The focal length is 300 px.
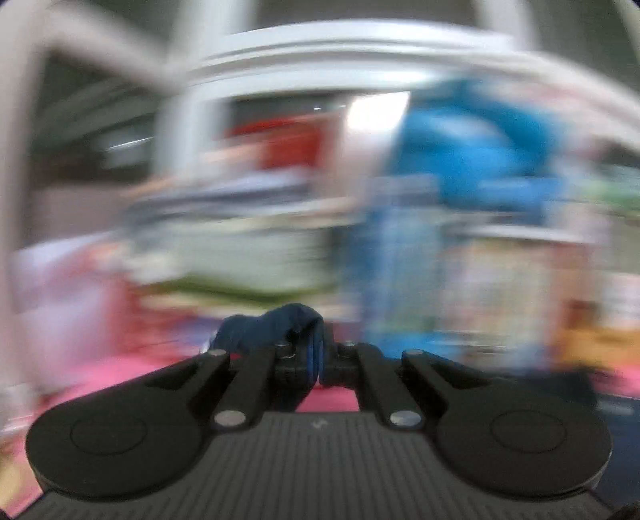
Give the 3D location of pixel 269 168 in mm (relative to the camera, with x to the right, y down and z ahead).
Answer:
(-65, -119, 371)

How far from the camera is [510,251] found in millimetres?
385

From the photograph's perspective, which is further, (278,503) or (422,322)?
(422,322)

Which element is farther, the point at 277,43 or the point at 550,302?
the point at 277,43

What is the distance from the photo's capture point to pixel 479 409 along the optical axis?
5.7cm

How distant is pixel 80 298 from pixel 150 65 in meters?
0.44

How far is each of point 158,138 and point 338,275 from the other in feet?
1.58

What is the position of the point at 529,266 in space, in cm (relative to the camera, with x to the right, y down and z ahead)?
(32.3, 0.9, 37.7)

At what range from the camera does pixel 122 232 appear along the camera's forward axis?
1.292 feet

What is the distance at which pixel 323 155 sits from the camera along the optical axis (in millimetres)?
366

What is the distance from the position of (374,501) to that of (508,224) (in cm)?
43.7

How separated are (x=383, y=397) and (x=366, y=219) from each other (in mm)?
305

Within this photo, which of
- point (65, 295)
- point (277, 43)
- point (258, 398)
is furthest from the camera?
point (277, 43)

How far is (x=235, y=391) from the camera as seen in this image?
7.1cm

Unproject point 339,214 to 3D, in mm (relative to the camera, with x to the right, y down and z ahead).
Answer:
(25, -55, 359)

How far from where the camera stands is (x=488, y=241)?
38.2 cm

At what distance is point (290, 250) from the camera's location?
0.31m

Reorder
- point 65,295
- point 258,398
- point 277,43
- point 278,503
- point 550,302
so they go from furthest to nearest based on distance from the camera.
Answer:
point 277,43 > point 550,302 > point 65,295 > point 258,398 > point 278,503

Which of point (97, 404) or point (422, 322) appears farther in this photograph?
point (422, 322)

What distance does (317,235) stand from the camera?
0.36 m

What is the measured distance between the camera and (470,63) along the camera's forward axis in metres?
0.44

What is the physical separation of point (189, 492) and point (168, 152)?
2.160 feet

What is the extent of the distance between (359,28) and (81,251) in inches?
25.11
